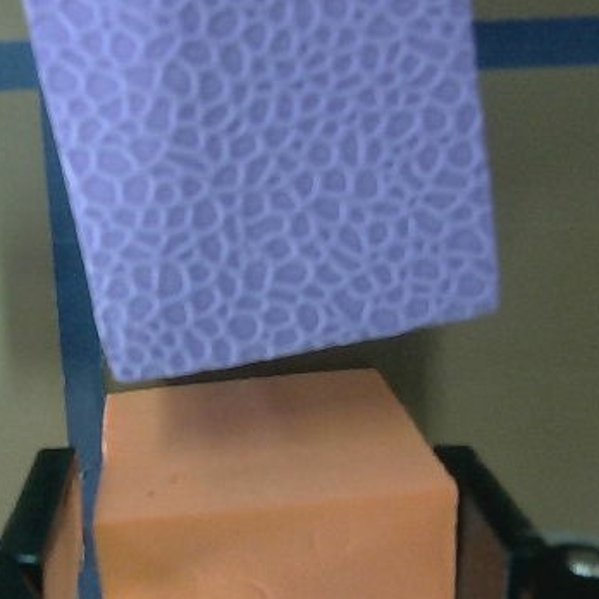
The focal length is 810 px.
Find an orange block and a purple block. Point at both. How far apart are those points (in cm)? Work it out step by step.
Orange block: pixel (277, 510), depth ~ 12.9 cm
Purple block: pixel (262, 85), depth ~ 11.0 cm
Gap across the image ~ 6.4 cm
Depth gap = 12.9 - 11.0 = 1.9 cm
Straight-line distance = sqrt(gap across the image**2 + depth gap**2) = sqrt(6.4**2 + 1.9**2) = 6.7 cm
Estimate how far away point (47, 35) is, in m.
0.108
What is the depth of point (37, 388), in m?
0.188
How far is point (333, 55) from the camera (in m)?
0.109
